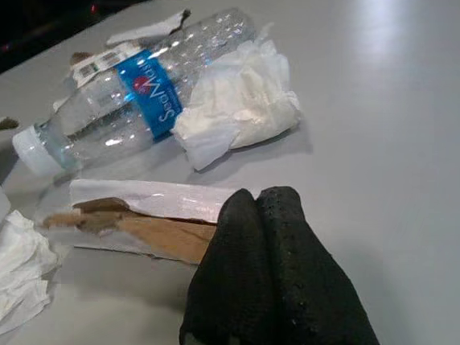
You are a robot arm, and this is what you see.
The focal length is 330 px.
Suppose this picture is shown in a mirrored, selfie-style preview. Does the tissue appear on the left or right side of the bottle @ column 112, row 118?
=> left
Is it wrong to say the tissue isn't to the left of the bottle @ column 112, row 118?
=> no
